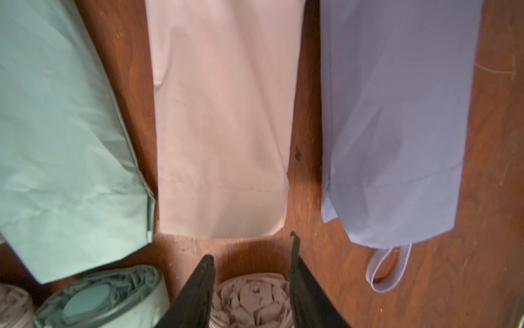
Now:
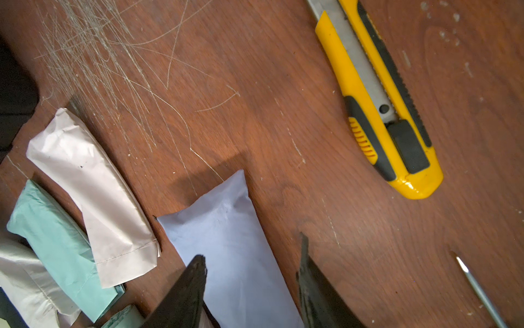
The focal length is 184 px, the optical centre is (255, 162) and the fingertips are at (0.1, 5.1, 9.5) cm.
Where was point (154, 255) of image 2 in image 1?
[279, 209]
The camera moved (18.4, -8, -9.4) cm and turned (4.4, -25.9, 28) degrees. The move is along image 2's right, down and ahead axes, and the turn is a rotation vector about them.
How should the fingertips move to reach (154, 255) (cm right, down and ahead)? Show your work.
In image 1: (279, 209)
Lens distortion: small
Corrected for the turn = (279, 209) rotated by (-4.4, 25.9, -28) degrees = (405, 192)
Parallax in x = 405 − 154 = 251 px
Pixels from centre = 405 − 255 = 150 px
Depth = (focal length × move right − pixels from centre × move ahead) / parallax = (184 × 18.4 − 150 × (-9.4)) / 251 = (3385.6 − (-1410)) / 251 = 4795.6 / 251 = 19.1 cm
Right of the camera ≈ -10.4 cm
Down from the camera ≈ 9.1 cm
Offset = (right, down, depth) − fingertips = (-10.4, 9.1, 19.1) − (0.1, 5.1, 9.5) = (-10.5, 4.0, 9.6) cm
Between the fingers? no
